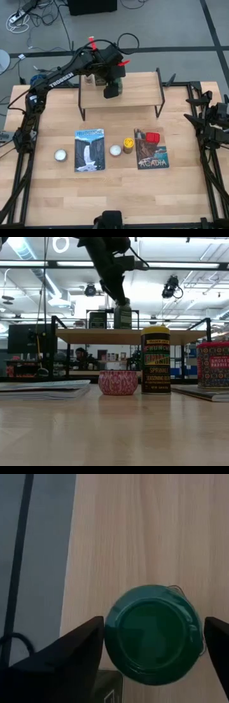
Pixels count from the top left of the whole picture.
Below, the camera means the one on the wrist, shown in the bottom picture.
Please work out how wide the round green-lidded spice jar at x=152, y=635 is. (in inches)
1.9 in
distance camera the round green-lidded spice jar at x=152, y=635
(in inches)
3.8 in
